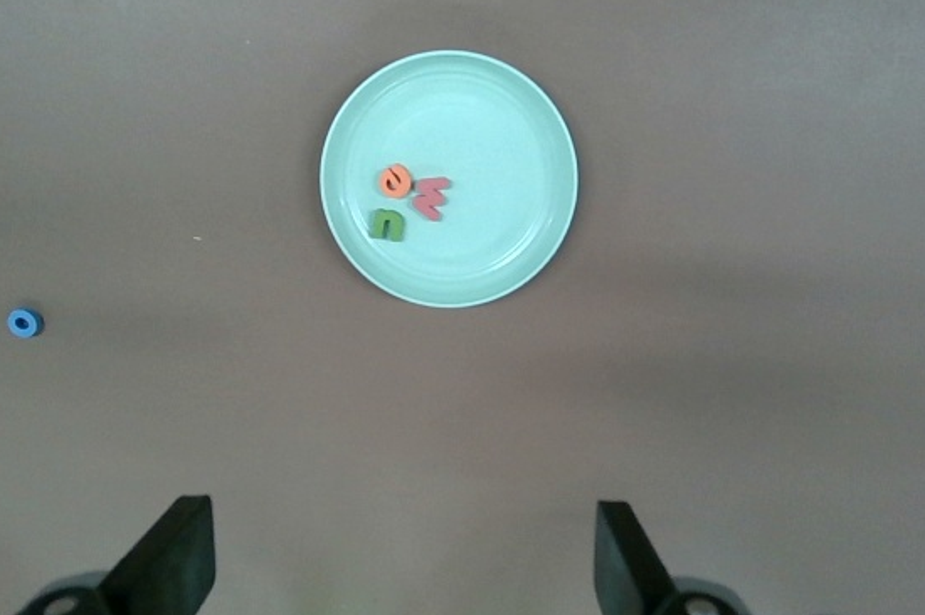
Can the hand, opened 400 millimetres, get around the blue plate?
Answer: yes
